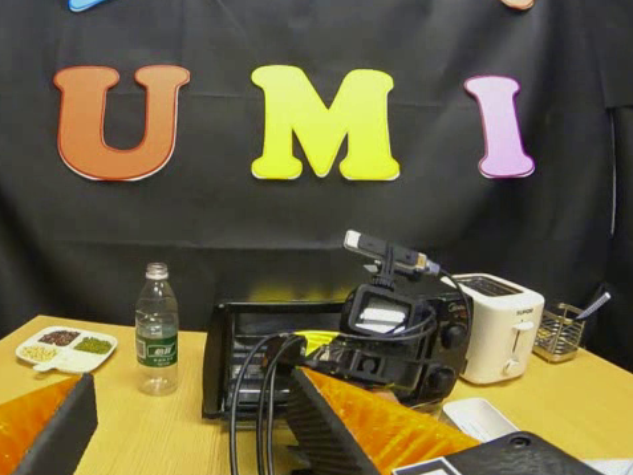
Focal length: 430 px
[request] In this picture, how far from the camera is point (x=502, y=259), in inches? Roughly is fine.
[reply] 38 inches
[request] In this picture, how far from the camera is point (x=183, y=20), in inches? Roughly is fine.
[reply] 32 inches
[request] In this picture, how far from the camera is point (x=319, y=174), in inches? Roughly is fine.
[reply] 35 inches
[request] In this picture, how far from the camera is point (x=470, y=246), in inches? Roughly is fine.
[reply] 38 inches
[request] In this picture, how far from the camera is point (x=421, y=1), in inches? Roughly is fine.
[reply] 36 inches
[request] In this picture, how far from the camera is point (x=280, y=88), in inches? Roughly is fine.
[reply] 34 inches
